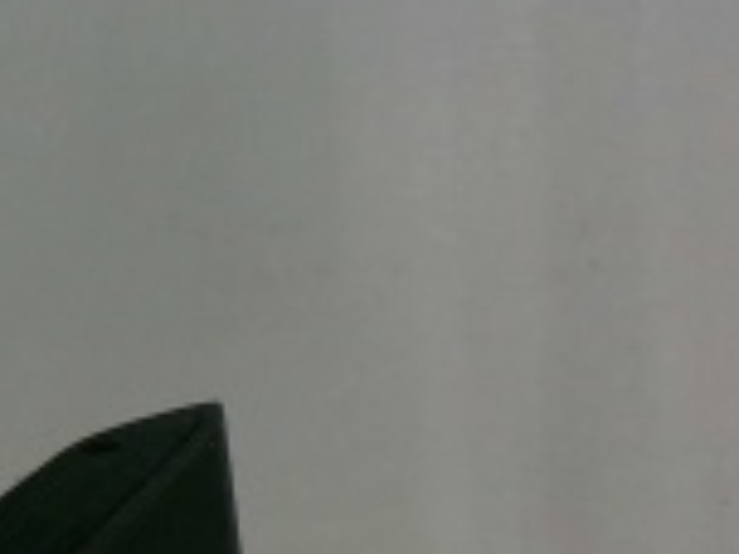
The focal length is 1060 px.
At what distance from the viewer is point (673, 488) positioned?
0.220 m

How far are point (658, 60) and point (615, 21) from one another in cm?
1.3

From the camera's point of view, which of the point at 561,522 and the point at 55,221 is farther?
the point at 55,221

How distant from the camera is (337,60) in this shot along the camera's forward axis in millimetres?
244

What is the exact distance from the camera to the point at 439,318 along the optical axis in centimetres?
23.3

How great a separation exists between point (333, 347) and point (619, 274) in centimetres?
6.4

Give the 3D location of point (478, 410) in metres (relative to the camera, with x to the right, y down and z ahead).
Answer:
(0.024, 0.029, 0.228)

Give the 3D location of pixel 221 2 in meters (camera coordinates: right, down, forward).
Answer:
(-0.030, -0.059, 0.250)

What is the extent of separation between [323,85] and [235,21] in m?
0.023

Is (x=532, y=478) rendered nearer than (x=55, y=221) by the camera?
Yes

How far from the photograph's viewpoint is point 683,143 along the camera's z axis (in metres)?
0.231

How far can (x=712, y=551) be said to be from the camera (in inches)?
8.52

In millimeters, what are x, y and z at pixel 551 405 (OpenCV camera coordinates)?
(39, 28, 226)

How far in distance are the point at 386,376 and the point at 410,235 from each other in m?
0.031

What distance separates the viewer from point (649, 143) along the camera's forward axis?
0.232 meters

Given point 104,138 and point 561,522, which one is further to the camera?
point 104,138

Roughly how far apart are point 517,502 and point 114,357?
0.090 metres

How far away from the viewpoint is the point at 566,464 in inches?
8.81

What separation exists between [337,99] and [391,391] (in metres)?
0.065

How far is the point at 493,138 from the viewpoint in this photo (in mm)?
237

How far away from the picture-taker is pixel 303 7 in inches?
9.74
